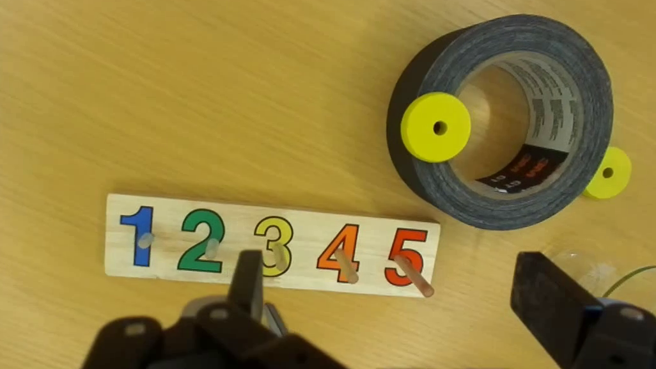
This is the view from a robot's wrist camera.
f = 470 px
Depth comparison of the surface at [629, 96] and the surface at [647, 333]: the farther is the surface at [629, 96].
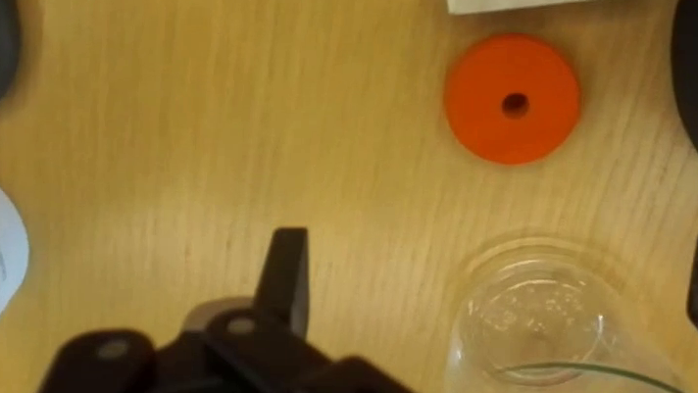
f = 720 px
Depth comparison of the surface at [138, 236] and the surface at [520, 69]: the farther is the surface at [138, 236].
